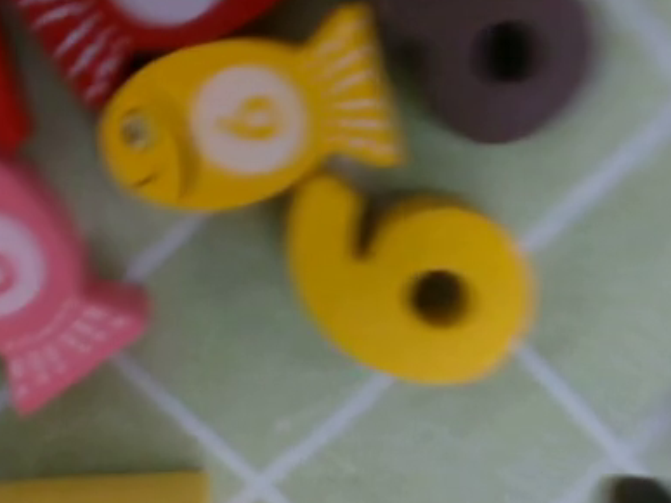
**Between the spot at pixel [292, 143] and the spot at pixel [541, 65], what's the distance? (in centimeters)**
3.6 cm

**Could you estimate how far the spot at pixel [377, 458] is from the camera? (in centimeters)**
16.9 cm

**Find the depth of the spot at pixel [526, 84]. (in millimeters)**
145 mm

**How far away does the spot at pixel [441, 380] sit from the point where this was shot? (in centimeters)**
15.3 cm

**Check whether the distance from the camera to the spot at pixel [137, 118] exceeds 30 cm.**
no

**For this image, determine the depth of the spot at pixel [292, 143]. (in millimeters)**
143 mm

